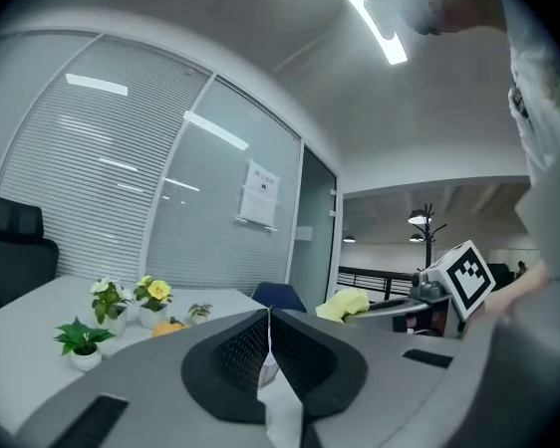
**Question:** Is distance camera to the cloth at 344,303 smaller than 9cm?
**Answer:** Nope.

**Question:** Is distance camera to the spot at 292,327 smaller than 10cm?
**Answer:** Yep.

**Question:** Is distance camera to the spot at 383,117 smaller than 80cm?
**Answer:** Nope.

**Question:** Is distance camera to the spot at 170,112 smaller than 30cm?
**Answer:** Nope.

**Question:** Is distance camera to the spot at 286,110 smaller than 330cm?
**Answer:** Yep.

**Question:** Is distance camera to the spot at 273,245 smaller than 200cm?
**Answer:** Yep.

